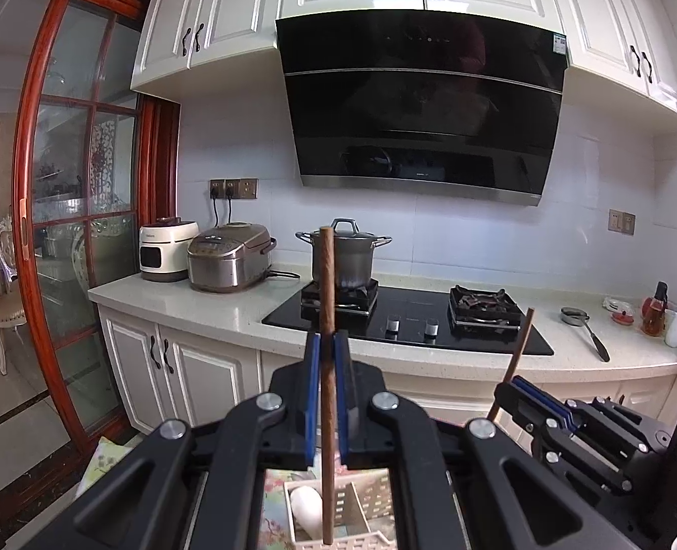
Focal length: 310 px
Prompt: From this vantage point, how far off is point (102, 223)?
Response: 111.5 cm

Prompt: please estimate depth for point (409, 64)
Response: 75.3 cm

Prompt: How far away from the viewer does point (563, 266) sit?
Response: 105.8 cm

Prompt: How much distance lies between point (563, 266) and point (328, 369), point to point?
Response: 133.7 cm

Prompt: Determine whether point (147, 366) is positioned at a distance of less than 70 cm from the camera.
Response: no

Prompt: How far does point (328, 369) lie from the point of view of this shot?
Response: 11.8 cm

